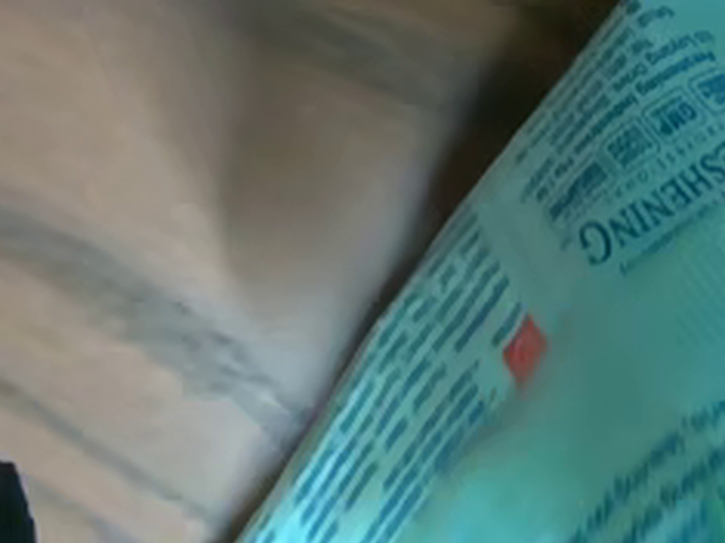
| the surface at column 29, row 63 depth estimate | 132 mm |
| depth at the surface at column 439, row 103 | 119 mm |
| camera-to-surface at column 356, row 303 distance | 132 mm |
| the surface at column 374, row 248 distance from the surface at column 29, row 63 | 50 mm |
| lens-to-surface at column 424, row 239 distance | 126 mm |
